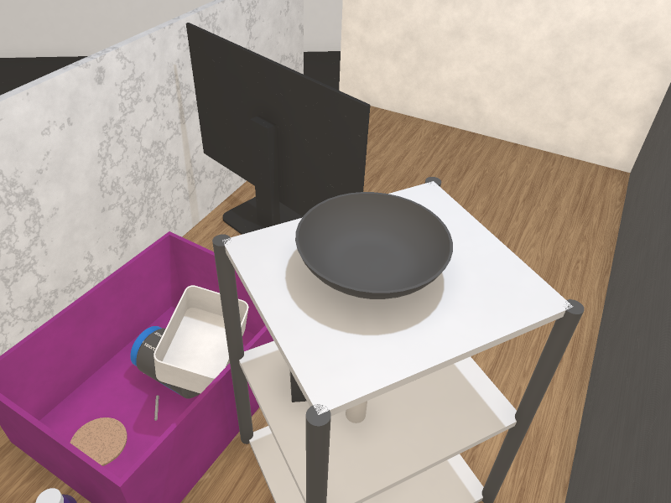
What distance is the bowl @ (x=373, y=245) from the camera at in cm? Number only.
64.6
Estimate how far from the lens the monitor @ (x=275, y=131) is. [cm] Number only.
117.0
For this image, is the surface at (x=103, y=70) less than 210 cm away from the camera? True or false?
True
How much more distant than the surface at (x=640, y=467) is the bin @ (x=195, y=340) in cm? Number only.
39.2
